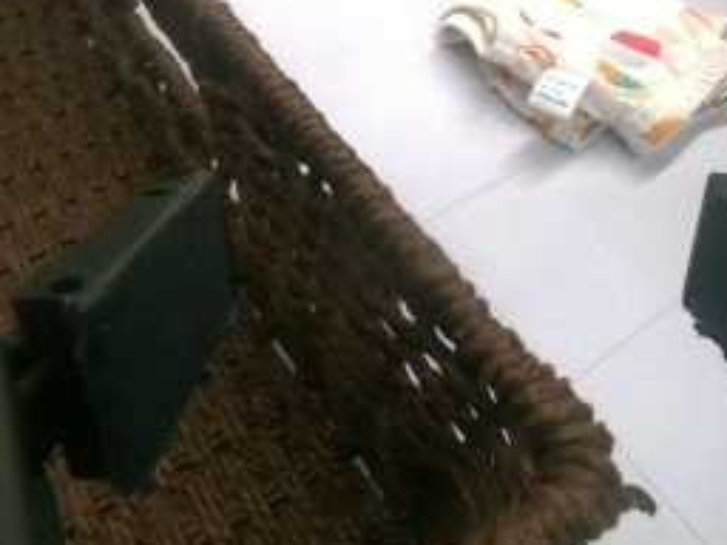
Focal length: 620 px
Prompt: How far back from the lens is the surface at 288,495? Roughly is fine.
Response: roughly 20 centimetres

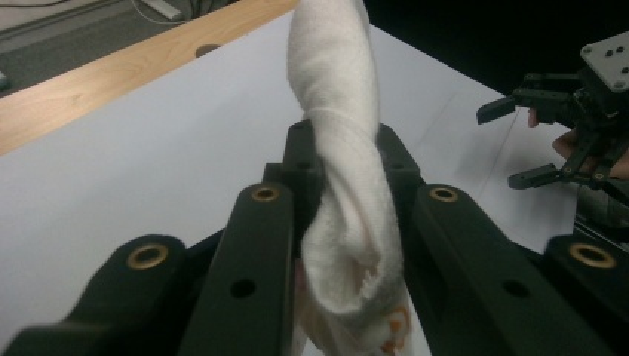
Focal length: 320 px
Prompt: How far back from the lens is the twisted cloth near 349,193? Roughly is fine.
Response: roughly 9 centimetres

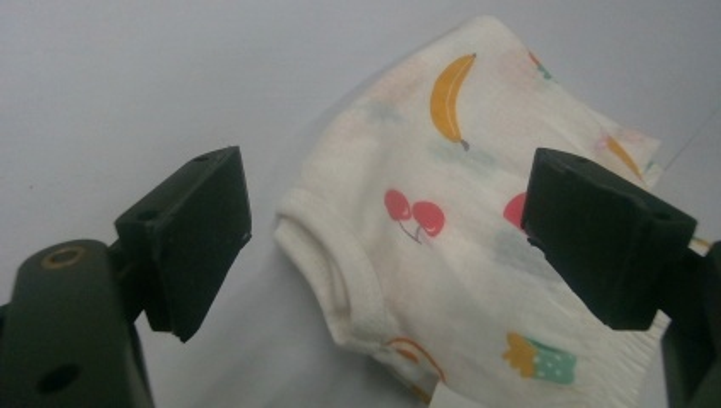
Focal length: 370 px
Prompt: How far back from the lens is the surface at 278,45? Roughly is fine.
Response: roughly 18 centimetres

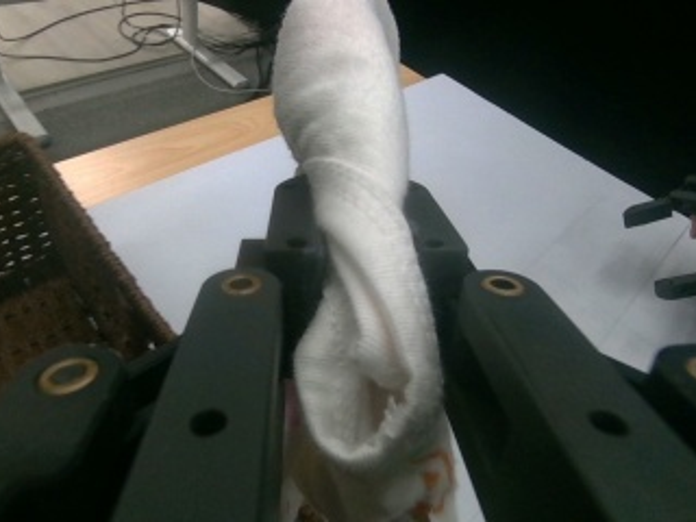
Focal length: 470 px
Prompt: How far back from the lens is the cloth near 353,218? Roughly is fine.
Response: roughly 9 centimetres

